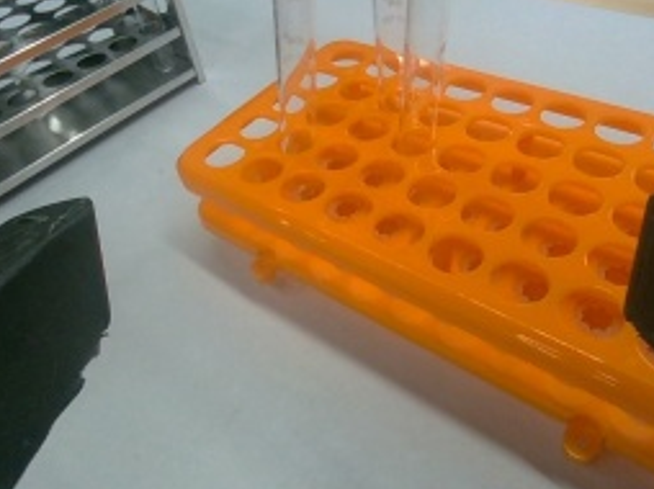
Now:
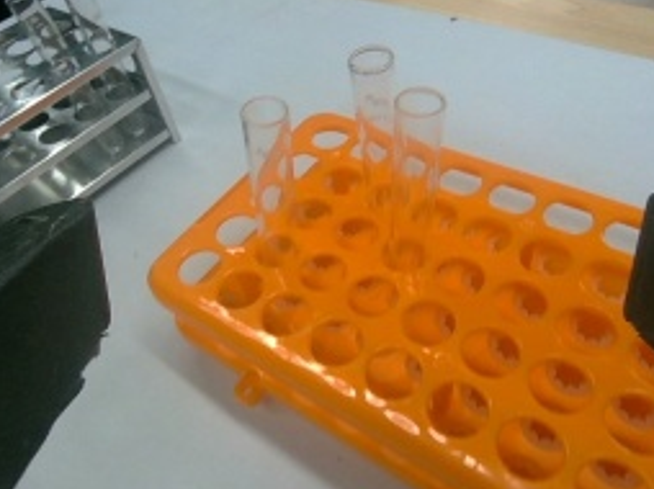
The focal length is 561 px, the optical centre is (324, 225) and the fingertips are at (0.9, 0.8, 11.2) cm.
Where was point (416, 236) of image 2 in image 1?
[422, 131]
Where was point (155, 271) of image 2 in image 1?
[184, 158]
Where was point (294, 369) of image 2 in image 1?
[308, 228]
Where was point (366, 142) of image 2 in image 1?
[381, 65]
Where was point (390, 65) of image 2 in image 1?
out of view
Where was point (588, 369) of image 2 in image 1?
[574, 225]
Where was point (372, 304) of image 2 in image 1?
[380, 179]
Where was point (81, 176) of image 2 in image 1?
[103, 107]
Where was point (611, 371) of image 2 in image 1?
[595, 227]
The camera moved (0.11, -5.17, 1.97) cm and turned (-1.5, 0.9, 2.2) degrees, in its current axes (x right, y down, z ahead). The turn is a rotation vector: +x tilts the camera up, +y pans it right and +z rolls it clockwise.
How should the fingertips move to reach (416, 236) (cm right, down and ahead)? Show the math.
In image 1: (422, 131)
Lens distortion: small
Corrected for the turn = (422, 131) rotated by (1.5, -0.9, -2.2) degrees = (409, 113)
Shift in y = 113 - 236 = -123 px
Pixels from centre = 113 - 225 = -112 px
Depth = (focal length * move down - pixels from centre * move ahead) / shift = (561 * (-5.17) - (-112) * 1.97) / (-123) = (-2900.37 - (-220.64)) / (-123) = -2679.73 / (-123) = 21.8 cm
Right of the camera = (x - centre x) * depth / focal length = (416 - 324) * 21.8 / 561 = 3.6 cm
Down from the camera = (y - centre y) * depth / focal length = (236 - 225) * 21.8 / 561 = 0.4 cm
Offset = (right, down, depth) - fingertips = (3.6, 0.4, 21.8) - (0.9, 0.8, 11.2) = (2.7, -0.4, 10.6) cm
Between the fingers? no
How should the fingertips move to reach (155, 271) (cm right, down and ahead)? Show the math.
In image 1: (184, 158)
Lens distortion: small
Corrected for the turn = (184, 158) rotated by (1.5, -0.9, -2.2) degrees = (171, 148)
Shift in y = 148 - 271 = -123 px
Pixels from centre = 148 - 225 = -77 px
Depth = (focal length * move down - pixels from centre * move ahead) / shift = (561 * (-5.17) - (-77) * 1.97) / (-123) = (-2900.37 - (-151.69)) / (-123) = -2748.68 / (-123) = 22.3 cm
Right of the camera = (x - centre x) * depth / focal length = (155 - 324) * 22.3 / 561 = -6.7 cm
Down from the camera = (y - centre y) * depth / focal length = (271 - 225) * 22.3 / 561 = 1.8 cm
Offset = (right, down, depth) - fingertips = (-6.7, 1.8, 22.3) - (0.9, 0.8, 11.2) = (-7.6, 1.0, 11.1) cm
Between the fingers? no
